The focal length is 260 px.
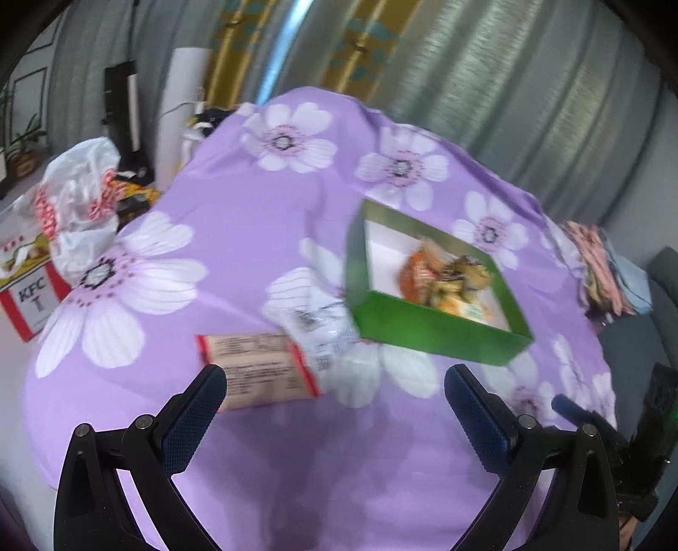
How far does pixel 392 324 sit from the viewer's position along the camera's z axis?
25.9cm

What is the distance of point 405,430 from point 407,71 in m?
1.09

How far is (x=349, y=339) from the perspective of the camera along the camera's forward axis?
0.22m

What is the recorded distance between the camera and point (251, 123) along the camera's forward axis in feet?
1.51

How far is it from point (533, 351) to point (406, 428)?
35.7cm

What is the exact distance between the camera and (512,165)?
86.6 cm

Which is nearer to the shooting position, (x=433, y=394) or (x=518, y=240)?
(x=433, y=394)

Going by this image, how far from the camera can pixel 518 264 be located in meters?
0.60

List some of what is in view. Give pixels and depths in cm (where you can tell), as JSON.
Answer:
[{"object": "KFC box", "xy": [29, 296]}, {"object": "crumpled white plastic bag", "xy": [80, 186]}, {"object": "green box", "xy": [428, 328], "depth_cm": 26.3}, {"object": "white wrapped snack", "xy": [322, 335], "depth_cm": 21.2}, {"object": "pink-and-red flat packet", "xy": [258, 368], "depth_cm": 19.7}]

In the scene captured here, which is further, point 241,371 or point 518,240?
point 518,240

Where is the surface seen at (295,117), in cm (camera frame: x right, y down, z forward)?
(-9.8, -41.1, 51.8)

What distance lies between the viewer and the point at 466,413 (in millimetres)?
81

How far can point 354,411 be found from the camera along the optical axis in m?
0.21

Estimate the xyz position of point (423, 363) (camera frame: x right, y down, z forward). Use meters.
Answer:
(0.101, 0.086, 0.284)

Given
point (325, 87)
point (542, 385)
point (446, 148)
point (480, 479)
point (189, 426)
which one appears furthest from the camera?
point (325, 87)

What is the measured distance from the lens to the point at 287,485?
148 millimetres

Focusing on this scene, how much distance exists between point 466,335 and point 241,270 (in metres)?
0.26

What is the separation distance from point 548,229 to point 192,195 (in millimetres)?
864
